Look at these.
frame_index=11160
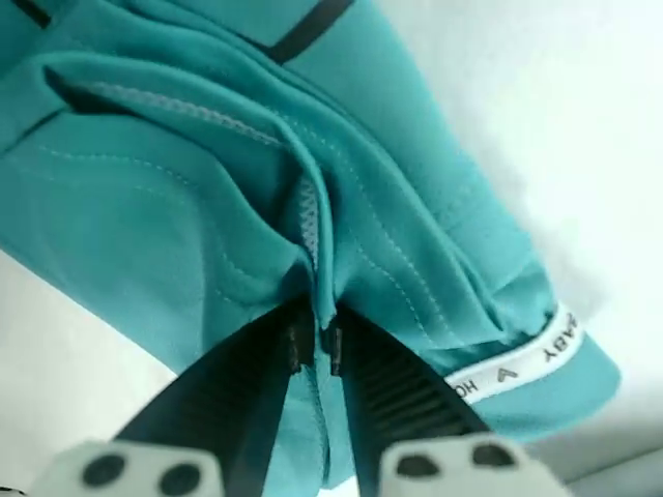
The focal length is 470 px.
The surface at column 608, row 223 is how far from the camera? About 0.112 m.
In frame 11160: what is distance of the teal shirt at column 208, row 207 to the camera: About 0.123 m.
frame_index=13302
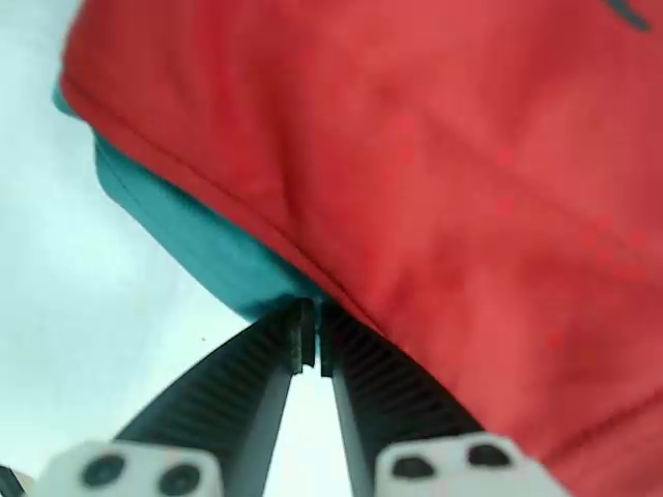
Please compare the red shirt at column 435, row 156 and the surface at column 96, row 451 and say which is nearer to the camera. The surface at column 96, row 451.
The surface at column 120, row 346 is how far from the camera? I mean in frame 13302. About 0.201 m.
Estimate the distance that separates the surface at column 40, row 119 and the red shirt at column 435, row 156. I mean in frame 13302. About 0.142 m.
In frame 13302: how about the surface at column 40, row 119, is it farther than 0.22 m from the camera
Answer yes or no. No.
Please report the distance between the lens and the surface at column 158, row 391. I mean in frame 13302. About 0.209 m.
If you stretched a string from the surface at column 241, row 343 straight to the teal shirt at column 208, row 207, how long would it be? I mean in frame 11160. About 0.038 m.
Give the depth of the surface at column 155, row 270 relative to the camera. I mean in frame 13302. About 0.188 m.
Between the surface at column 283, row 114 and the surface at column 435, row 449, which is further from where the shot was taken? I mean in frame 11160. The surface at column 283, row 114.
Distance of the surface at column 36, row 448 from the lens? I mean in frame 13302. About 0.219 m.
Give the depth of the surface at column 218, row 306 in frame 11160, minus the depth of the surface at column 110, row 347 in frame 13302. -0.063 m.
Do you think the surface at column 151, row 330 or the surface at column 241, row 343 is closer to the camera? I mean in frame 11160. The surface at column 241, row 343.
